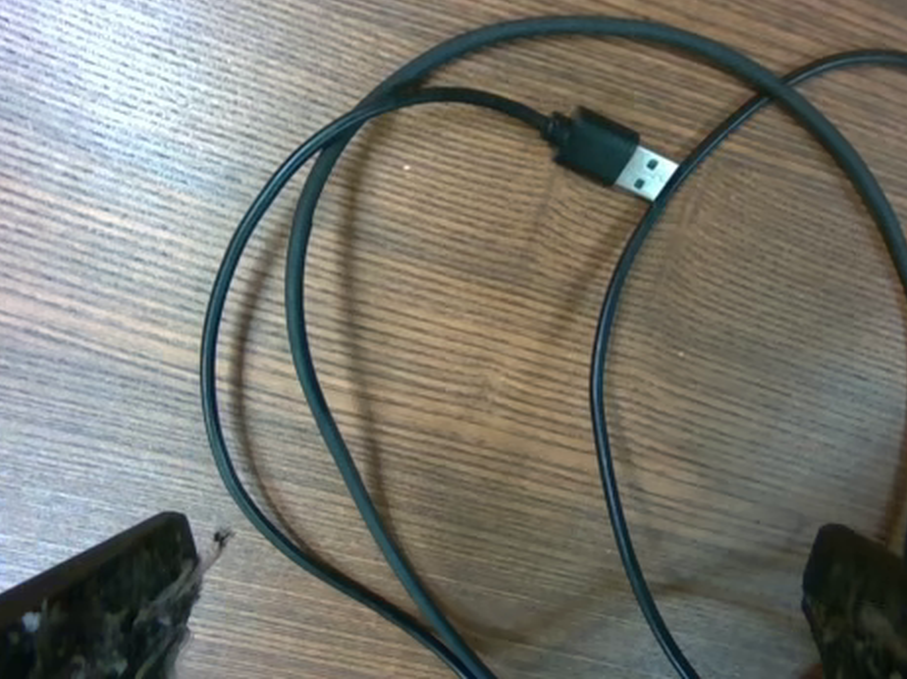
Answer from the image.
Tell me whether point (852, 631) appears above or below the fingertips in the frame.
Below.

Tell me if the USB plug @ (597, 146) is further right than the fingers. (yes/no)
Yes.

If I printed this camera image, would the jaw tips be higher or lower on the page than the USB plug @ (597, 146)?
Lower.

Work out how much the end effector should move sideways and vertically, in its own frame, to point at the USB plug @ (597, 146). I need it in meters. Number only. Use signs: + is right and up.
[0.022, 0.044]

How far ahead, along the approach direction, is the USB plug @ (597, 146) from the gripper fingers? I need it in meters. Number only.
0.087

